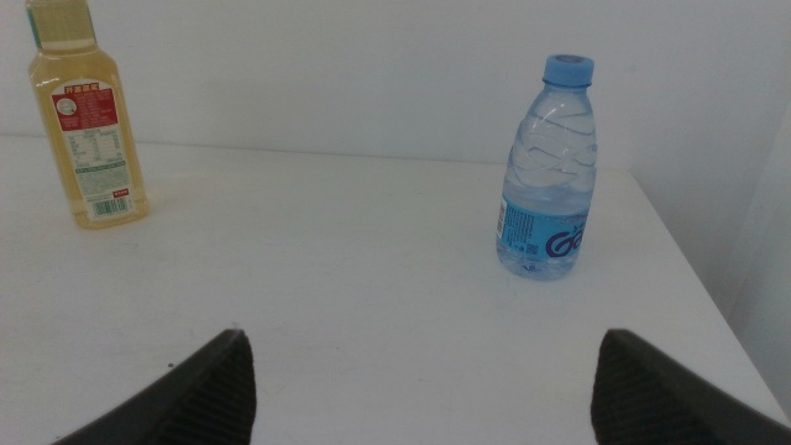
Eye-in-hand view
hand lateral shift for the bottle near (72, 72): left: 24.6 cm
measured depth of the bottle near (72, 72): 41.4 cm
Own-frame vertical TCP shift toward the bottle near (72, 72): up
